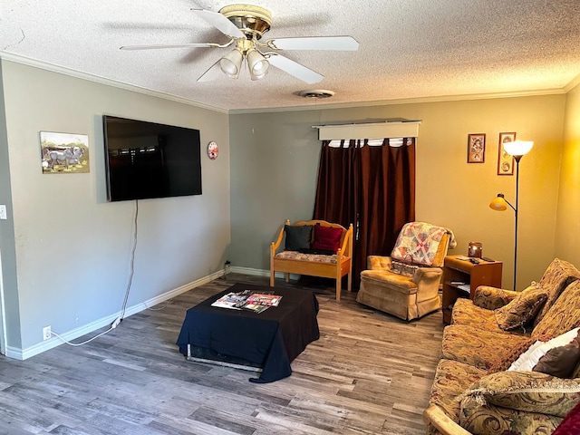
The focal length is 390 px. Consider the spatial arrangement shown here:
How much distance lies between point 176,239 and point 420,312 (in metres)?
2.97

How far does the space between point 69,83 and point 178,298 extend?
2.60 metres

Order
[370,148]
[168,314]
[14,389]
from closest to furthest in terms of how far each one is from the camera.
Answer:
[14,389] < [168,314] < [370,148]

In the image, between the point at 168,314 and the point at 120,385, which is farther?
the point at 168,314

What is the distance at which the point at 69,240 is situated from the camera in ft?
11.4

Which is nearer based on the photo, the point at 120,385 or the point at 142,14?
the point at 142,14

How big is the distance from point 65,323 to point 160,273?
1239 millimetres

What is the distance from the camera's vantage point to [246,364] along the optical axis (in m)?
3.03

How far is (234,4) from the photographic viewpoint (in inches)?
82.8

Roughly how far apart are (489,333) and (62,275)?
3.50 m

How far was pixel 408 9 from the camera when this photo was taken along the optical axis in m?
2.14

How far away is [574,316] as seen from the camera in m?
2.03

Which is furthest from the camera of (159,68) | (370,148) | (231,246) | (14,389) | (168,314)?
(231,246)

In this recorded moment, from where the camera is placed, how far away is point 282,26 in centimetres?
243

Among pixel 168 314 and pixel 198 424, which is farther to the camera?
pixel 168 314

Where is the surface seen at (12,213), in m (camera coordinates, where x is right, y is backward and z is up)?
(-2.19, -3.05, 0.03)

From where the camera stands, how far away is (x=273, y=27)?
246 centimetres

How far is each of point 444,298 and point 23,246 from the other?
3912 mm

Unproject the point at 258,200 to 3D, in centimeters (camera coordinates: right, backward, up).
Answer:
(-46, -571, 25)

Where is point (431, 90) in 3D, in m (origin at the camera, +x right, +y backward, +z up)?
(1.57, -4.27, 1.41)

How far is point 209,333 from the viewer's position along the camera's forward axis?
9.91 ft

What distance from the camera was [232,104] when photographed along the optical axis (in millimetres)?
5234

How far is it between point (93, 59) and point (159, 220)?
1927mm
